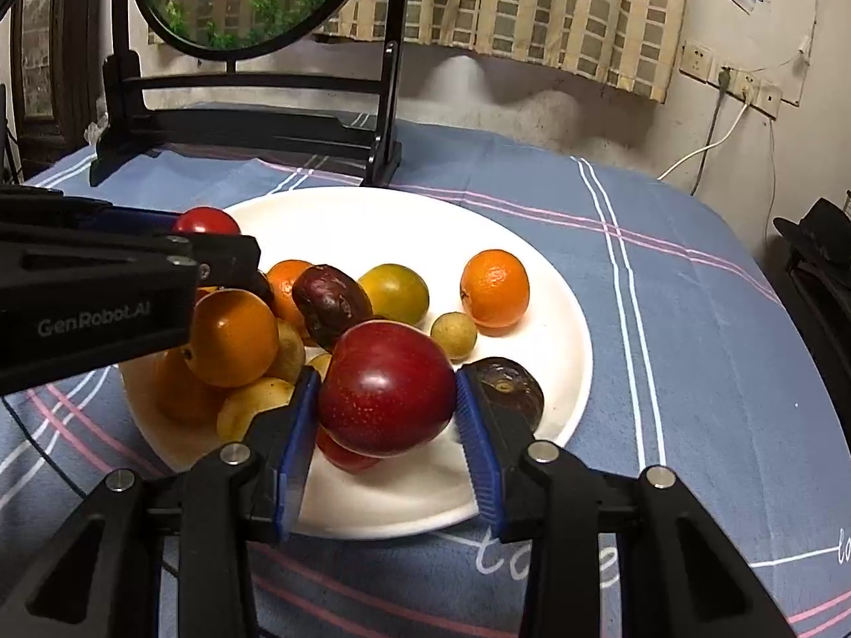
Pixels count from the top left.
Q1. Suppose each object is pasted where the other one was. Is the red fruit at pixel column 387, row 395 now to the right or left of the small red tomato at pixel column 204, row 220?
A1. Left

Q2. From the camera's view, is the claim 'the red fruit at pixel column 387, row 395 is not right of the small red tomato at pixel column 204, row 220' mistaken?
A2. Yes

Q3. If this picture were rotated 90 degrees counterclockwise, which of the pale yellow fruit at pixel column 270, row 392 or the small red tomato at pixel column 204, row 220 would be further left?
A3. The small red tomato

